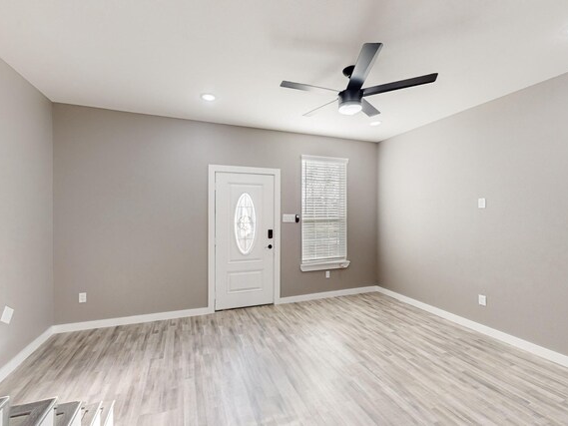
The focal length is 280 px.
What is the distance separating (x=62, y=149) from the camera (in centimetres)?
333

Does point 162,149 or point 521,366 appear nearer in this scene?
point 521,366

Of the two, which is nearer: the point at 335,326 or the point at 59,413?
the point at 59,413

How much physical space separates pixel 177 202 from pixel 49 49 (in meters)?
2.04

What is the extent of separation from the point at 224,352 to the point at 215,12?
2.99 m

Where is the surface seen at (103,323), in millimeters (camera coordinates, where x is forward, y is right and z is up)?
(3468, -2305, -1412)

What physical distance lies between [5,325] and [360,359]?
10.8 feet

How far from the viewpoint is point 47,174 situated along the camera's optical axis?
3174 mm

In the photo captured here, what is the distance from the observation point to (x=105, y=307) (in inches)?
137

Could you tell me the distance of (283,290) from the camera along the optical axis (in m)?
4.46

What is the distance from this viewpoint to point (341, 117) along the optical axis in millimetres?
3769

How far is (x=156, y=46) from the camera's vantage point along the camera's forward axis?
2210 millimetres

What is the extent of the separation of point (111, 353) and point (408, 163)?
476cm

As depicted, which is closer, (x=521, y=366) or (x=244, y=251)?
(x=521, y=366)

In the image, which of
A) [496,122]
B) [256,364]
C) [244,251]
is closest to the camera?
[256,364]

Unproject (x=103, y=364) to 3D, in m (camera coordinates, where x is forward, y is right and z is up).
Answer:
(2.62, -1.74, -1.46)

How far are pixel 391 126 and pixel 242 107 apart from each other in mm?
2308

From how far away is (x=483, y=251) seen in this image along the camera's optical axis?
3412 mm

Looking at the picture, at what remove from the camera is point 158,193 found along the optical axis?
3.74 meters

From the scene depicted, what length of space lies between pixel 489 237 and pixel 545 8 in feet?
7.70

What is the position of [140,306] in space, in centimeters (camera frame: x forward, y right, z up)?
(364, -192, -125)

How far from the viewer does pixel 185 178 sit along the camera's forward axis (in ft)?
12.7

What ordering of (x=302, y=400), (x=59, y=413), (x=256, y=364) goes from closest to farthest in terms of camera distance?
(x=59, y=413) → (x=302, y=400) → (x=256, y=364)
